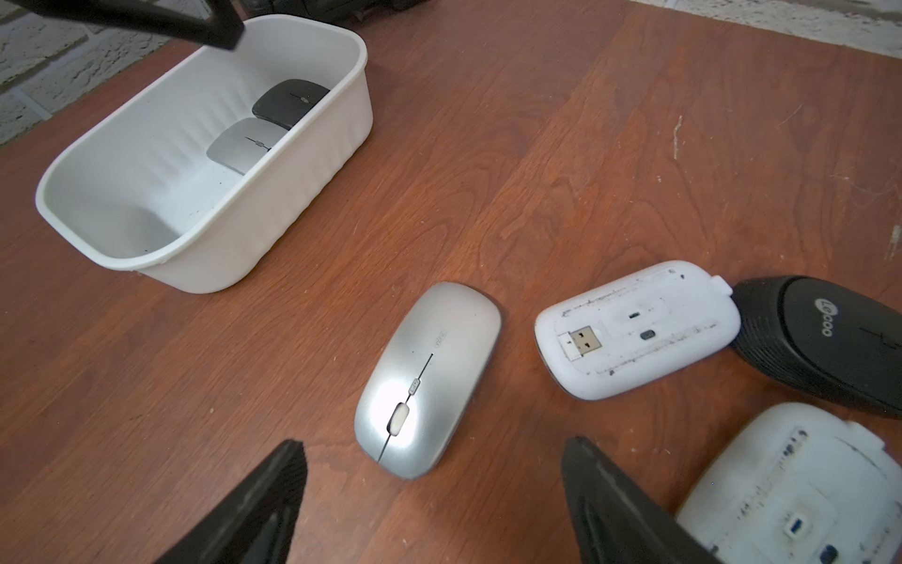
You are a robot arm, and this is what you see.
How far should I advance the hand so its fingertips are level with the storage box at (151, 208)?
210 mm
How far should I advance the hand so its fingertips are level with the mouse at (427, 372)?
74 mm
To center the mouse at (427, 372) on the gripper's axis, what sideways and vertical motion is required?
Left 6 mm, then down 37 mm
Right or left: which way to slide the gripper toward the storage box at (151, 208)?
Left
